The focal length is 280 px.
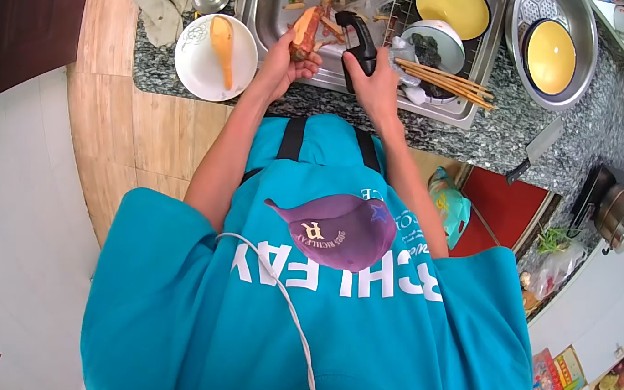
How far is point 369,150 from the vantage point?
0.477 metres

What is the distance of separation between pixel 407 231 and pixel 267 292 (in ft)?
0.591

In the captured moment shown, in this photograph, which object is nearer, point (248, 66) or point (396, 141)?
point (396, 141)

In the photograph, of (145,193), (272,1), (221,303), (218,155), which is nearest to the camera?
(221,303)

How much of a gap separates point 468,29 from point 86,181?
2.202 metres

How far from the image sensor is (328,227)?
0.294 m

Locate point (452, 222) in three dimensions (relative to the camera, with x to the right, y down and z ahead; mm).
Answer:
(690, 144, 1249)

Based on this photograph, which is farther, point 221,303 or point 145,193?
point 145,193

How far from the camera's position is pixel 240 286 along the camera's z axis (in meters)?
0.225

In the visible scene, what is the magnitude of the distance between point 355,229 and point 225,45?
0.406 m

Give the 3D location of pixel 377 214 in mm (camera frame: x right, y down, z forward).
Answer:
(69, 21, 289)

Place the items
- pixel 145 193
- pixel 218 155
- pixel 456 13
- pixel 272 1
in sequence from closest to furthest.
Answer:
pixel 145 193
pixel 218 155
pixel 456 13
pixel 272 1

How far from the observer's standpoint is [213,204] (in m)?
0.379

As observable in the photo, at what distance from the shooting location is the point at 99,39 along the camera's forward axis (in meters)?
0.977

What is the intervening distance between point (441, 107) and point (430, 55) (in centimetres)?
12.5

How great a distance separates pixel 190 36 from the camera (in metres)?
0.453

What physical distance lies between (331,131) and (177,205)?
28.0cm

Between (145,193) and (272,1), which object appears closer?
(145,193)

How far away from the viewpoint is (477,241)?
4.597 feet

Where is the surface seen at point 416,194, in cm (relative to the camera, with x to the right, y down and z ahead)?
(15.6, 0.1, 39.8)

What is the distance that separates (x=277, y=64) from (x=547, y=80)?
57.8 centimetres

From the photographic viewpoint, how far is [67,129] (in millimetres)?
1231

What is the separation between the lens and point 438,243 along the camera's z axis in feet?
1.258
